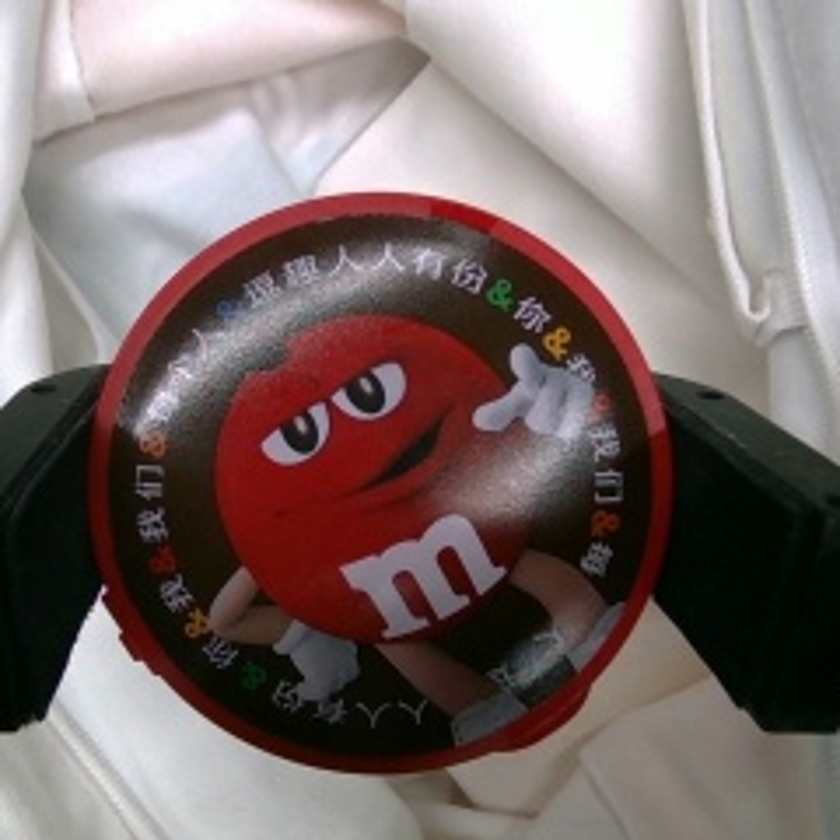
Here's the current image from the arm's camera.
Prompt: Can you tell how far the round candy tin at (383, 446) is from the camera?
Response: 7.1 cm.

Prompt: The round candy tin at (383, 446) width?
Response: 5.6 cm.

